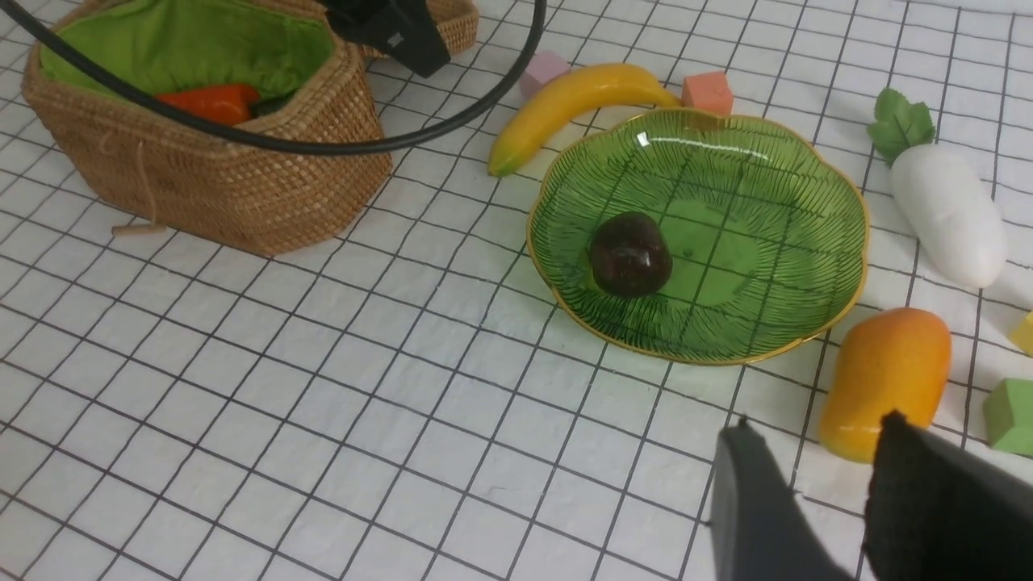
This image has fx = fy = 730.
Relative to the camera, the basket at (263, 200) sits at a depth of 56 centimetres.
From the image, the width of the plate is estimated at 25 centimetres.
